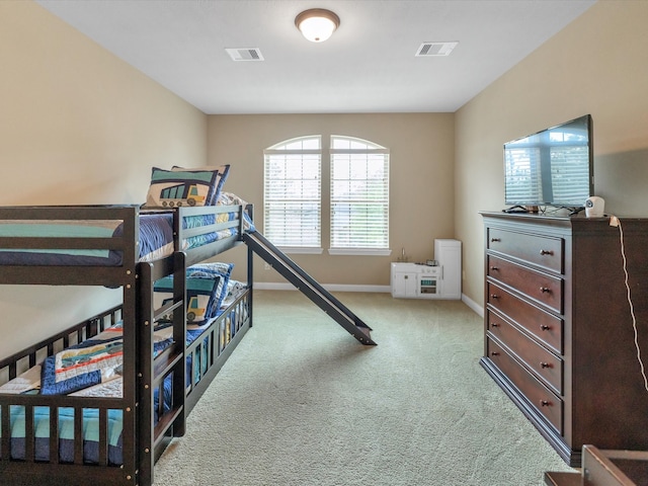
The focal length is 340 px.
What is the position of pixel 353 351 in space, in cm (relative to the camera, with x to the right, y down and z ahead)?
(26, 94, 296)

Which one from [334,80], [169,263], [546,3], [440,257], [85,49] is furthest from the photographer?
[440,257]

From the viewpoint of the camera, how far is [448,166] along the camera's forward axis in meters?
4.83

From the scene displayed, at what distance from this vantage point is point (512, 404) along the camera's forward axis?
216 cm

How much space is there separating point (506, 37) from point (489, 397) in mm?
2657

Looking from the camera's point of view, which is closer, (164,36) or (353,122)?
(164,36)

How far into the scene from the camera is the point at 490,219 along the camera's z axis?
2521mm

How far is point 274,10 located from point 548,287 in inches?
95.0

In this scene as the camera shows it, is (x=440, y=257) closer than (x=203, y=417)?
No

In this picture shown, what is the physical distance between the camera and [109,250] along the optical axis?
4.63 ft

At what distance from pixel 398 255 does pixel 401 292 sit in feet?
1.87

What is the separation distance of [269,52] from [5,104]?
1.87m

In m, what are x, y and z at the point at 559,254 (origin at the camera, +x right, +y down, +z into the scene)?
(1.22, 0.06, 1.76)

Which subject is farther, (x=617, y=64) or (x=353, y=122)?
(x=353, y=122)

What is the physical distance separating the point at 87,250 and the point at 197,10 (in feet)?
5.97

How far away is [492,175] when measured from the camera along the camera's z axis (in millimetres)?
3652

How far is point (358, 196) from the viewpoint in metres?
4.96

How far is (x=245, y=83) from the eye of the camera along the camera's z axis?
3.67 m

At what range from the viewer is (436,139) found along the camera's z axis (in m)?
4.80

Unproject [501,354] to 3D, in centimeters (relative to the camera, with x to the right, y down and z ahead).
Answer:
(126, 79, 242)

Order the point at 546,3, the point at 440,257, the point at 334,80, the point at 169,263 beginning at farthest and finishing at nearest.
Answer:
the point at 440,257
the point at 334,80
the point at 546,3
the point at 169,263

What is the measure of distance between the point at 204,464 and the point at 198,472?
0.05 metres

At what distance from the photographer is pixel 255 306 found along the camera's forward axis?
425cm
